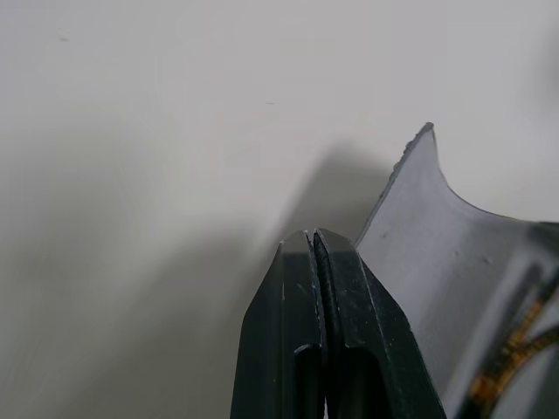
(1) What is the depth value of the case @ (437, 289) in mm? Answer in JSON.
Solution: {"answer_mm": 123}
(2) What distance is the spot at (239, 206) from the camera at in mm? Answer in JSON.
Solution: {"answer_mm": 139}
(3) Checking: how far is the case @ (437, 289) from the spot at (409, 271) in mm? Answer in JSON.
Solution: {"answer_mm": 12}
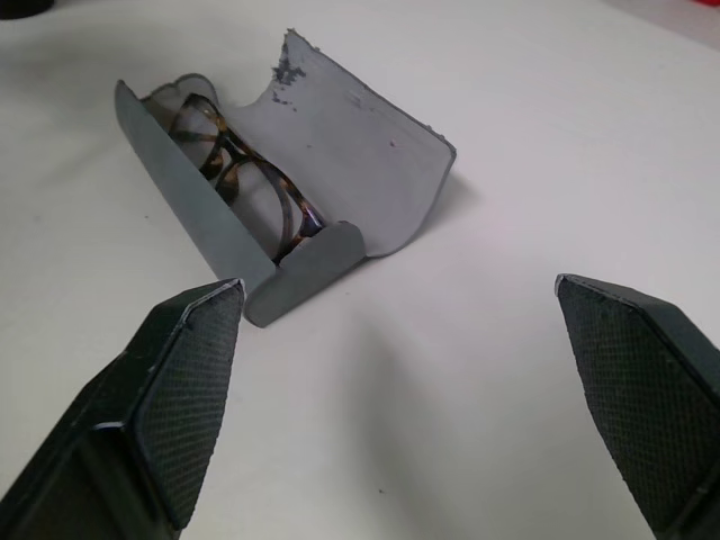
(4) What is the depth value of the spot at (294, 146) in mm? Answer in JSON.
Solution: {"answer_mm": 259}
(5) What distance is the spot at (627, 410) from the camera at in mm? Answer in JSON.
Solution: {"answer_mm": 74}
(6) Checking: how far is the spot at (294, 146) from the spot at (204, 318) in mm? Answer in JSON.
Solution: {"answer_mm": 199}
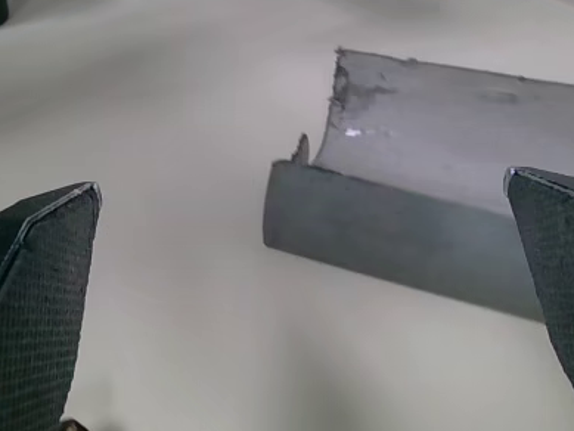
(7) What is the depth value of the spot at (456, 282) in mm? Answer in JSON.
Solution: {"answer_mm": 223}
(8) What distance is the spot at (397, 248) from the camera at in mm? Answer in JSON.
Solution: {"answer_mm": 223}
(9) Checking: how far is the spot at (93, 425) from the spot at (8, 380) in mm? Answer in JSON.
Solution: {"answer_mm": 127}
